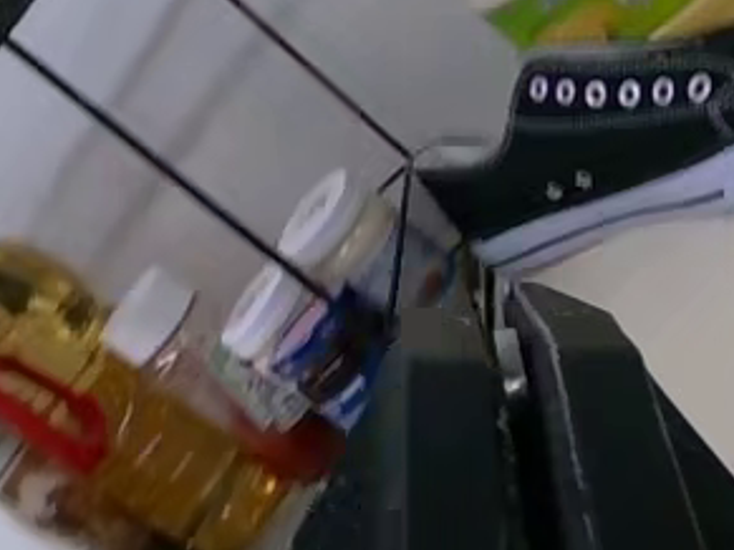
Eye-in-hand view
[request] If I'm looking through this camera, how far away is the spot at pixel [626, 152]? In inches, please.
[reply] The spot at pixel [626, 152] sits about 17.0 inches away.
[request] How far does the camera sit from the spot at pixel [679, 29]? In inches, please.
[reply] Roughly 18.9 inches from the viewpoint.
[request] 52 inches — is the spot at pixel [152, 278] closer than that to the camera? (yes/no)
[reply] Yes.
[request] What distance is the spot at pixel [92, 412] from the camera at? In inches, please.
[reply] Around 22.7 inches.
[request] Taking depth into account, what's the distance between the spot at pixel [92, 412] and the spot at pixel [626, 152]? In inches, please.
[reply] About 13.1 inches apart.
